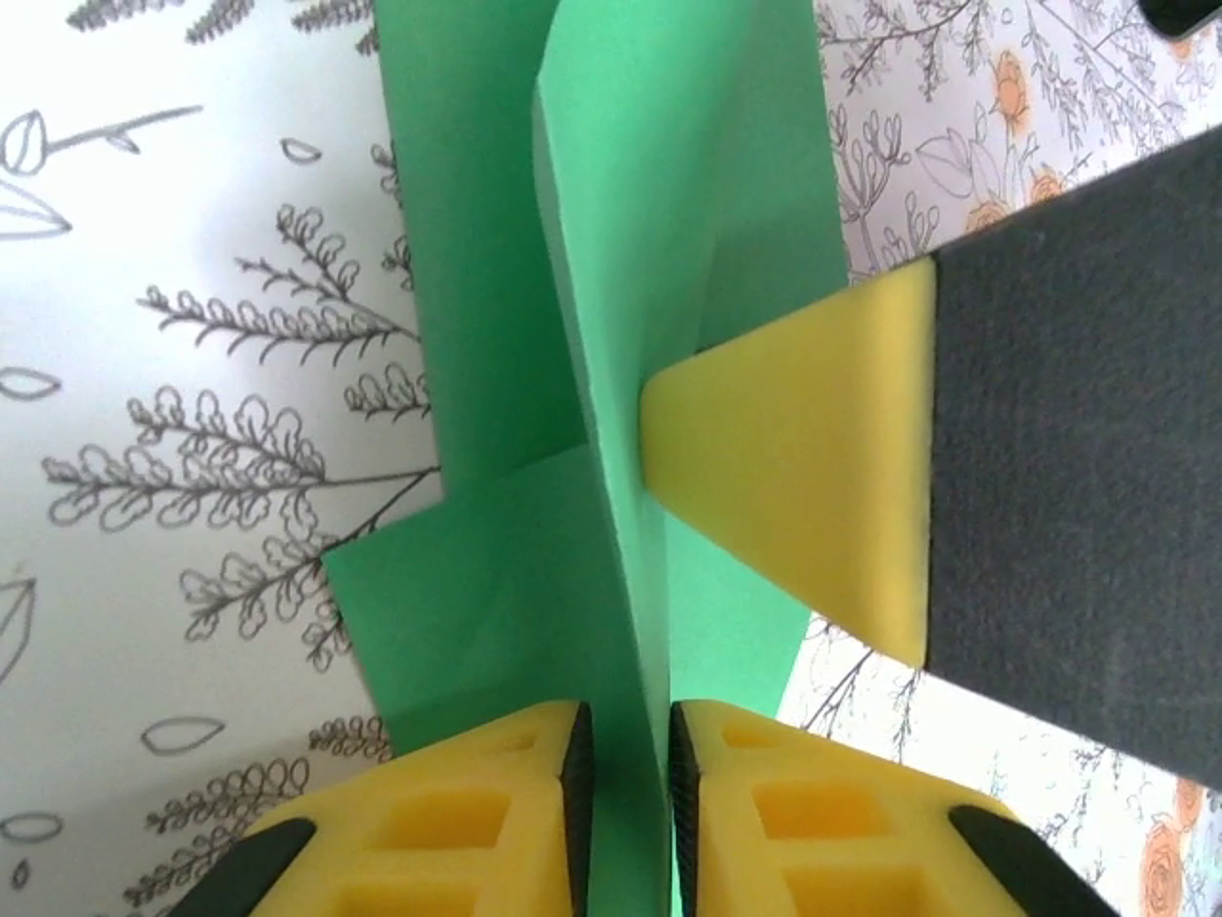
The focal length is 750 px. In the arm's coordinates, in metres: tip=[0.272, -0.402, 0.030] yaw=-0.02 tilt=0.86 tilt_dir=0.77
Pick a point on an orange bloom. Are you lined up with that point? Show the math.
Orange bloom: at (1007, 71)
Spot straight below the gripper: (631, 731)
Error right in the image ≈ 0.141 m
Error up in the image ≈ 0.151 m
Image right, in the arm's axes = (cos(yaw), sin(yaw)) = (cos(-0.02), sin(-0.02)) = (1.000, -0.020)
Image up, in the arm's axes = (-sin(yaw), cos(yaw)) = (0.020, 1.000)
Move = error right * image right + error up * image up = 0.141 * (1.000, -0.020) + 0.151 * (0.020, 1.000) = (0.144, 0.148) m
Target = tip + move = (0.272, -0.402) + (0.144, 0.148) = (0.416, -0.254) m
Distance to move = sqrt(0.144^2 + 0.148^2) = 0.206 m
Lined up (within 0.02 m)? 0.206 >= 0.02, so no
